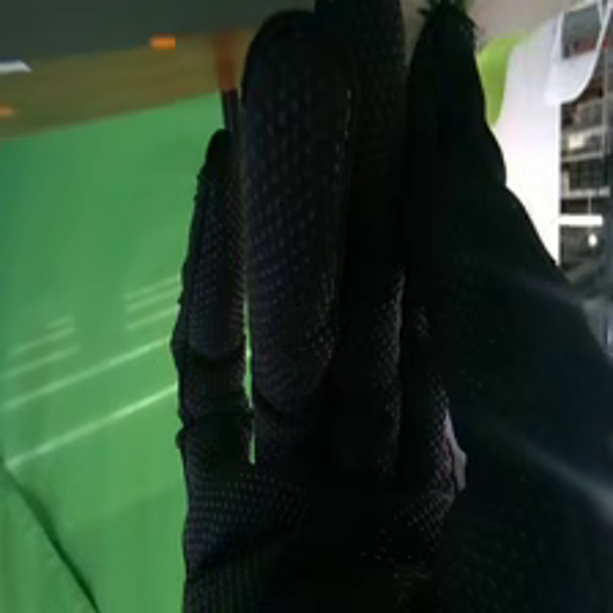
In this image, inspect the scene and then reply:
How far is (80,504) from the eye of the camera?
108.8cm

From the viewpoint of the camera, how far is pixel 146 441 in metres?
1.142

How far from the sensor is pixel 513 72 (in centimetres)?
241.9

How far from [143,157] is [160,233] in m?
0.150

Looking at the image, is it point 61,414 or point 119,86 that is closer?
point 119,86

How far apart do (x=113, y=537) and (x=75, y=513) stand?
0.445 feet

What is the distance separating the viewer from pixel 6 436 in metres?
0.986

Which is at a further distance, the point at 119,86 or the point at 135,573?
the point at 135,573

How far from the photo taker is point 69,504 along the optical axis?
1.075 meters

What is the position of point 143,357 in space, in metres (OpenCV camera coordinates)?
(-0.595, 0.106, 1.104)

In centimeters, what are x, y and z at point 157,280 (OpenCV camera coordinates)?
(-53.8, -4.7, 108.8)

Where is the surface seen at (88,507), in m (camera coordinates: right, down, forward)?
(-0.791, 0.410, 1.098)

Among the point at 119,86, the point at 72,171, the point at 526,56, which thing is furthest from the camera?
the point at 526,56

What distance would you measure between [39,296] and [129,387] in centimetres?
31.1

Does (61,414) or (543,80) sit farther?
(543,80)

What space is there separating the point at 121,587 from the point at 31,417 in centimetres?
47.1

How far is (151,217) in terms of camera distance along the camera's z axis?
106.0 centimetres

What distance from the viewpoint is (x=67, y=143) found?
0.966 m

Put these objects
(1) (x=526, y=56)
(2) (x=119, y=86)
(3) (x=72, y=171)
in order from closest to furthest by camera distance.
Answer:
1. (2) (x=119, y=86)
2. (3) (x=72, y=171)
3. (1) (x=526, y=56)

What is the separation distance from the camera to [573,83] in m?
2.022

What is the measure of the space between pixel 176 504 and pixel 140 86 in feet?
3.780

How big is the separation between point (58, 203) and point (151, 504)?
0.673 metres

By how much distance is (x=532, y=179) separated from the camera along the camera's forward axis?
2.578m
